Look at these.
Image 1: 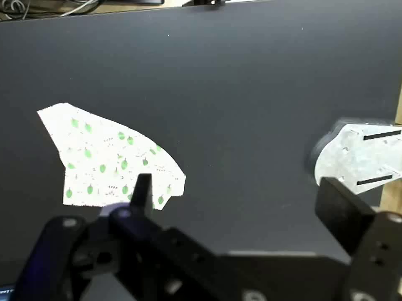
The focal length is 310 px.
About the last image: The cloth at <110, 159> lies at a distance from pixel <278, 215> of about 41.8cm.
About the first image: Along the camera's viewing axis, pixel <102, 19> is 49.7cm out.
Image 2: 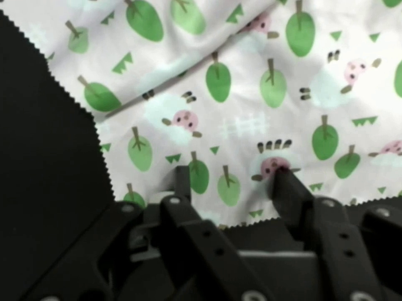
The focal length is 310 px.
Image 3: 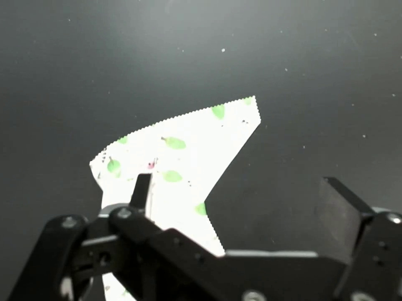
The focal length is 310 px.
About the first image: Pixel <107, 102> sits 54.2cm from the camera.
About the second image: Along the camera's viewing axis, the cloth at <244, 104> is 16.1cm out.
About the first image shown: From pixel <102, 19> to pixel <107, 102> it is 13.8cm.
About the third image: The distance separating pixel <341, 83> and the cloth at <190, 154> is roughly 15.3cm.
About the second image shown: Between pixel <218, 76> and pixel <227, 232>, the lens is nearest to pixel <218, 76>.
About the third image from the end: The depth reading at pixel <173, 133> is 59.8cm.
